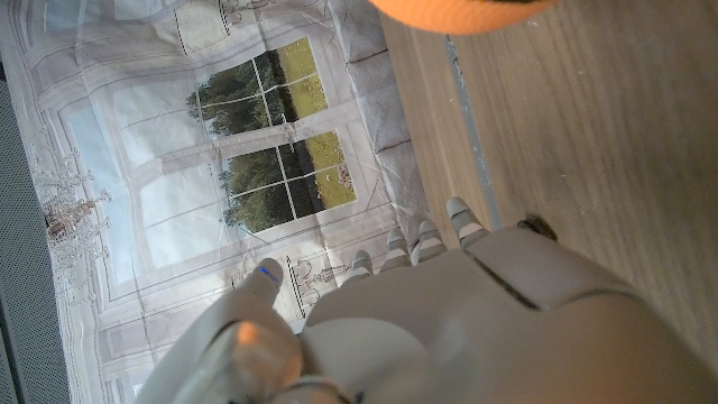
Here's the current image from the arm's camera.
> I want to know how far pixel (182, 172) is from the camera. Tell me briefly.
Around 48.0 centimetres.
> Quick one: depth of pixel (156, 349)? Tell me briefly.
About 48.1 centimetres.
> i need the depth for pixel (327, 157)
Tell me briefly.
51.5 centimetres from the camera.
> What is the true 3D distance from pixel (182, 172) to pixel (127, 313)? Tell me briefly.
28.9 centimetres or so.
